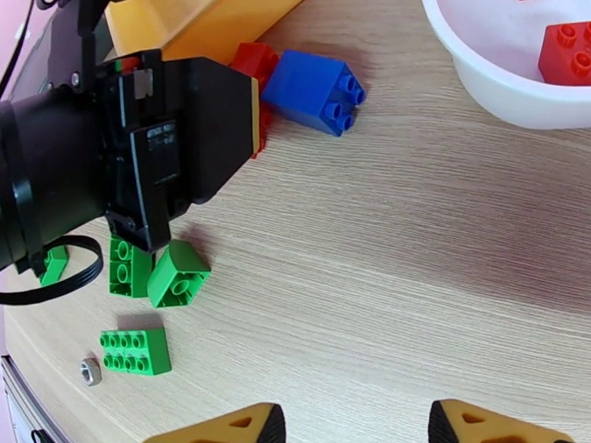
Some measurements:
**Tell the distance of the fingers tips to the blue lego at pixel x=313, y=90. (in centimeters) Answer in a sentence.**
Measured at the fingertips, my distance to the blue lego at pixel x=313, y=90 is 14.6 cm.

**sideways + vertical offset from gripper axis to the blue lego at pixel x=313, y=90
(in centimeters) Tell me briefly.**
Move the gripper 2.0 cm left and 7.0 cm up.

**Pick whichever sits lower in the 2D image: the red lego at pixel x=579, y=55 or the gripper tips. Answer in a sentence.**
In the 2D image, the gripper tips appear lower than the red lego at pixel x=579, y=55.

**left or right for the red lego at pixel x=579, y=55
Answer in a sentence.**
Aligning the TCP with the red lego at pixel x=579, y=55 requires a shift to the right.

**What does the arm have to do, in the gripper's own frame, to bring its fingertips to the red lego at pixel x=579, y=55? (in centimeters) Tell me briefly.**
You'd move 9.8 cm right, 10.0 cm up and 8.6 cm forward.

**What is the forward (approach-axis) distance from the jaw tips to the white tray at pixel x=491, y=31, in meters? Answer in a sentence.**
In the pointing direction, the distance still to close between the jaws and the white tray at pixel x=491, y=31 is 0.148 m.

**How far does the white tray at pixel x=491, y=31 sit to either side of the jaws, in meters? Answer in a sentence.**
The lateral move that lines the hand up with the white tray at pixel x=491, y=31 is 0.077 m right.

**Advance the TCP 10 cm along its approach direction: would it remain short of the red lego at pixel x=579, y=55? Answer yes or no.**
no

